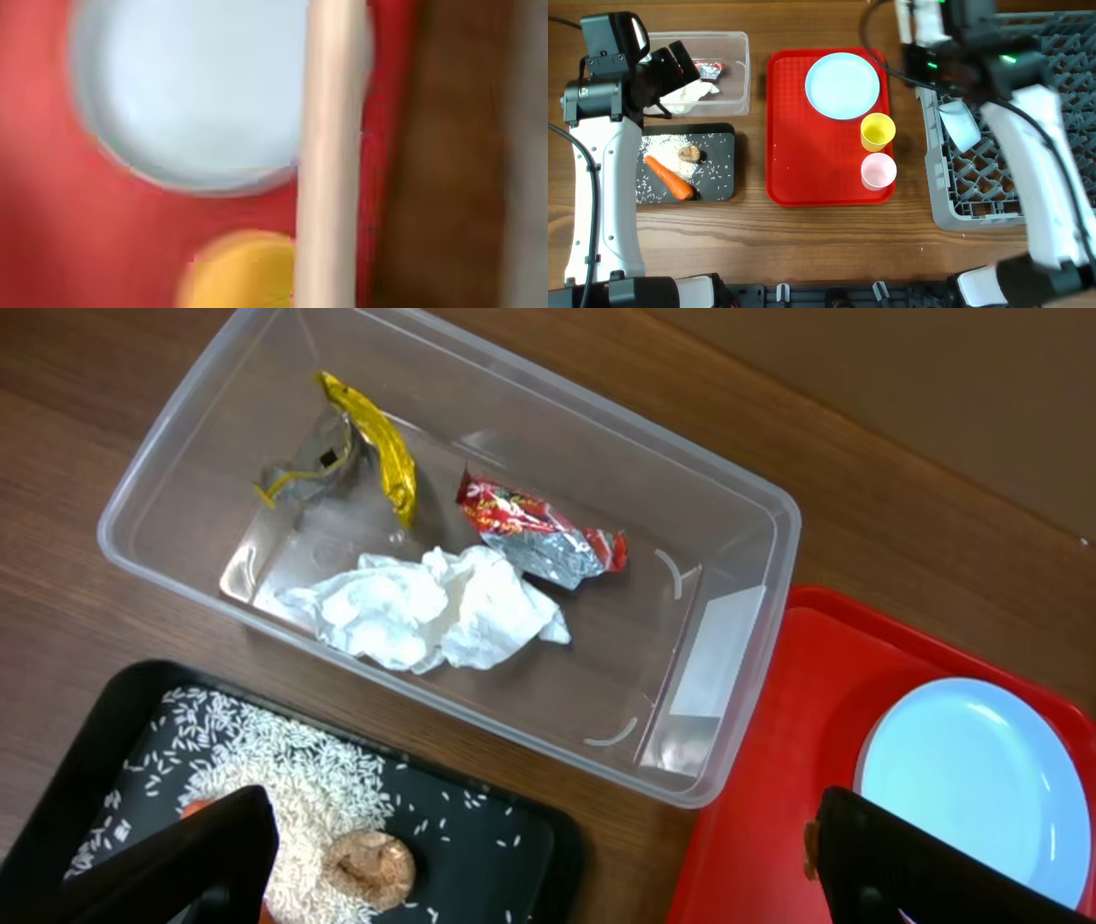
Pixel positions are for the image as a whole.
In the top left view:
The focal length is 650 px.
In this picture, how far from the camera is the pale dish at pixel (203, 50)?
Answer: 417 mm
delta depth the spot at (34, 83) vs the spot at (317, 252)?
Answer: 352 mm
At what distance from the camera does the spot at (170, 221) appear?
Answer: 413 mm
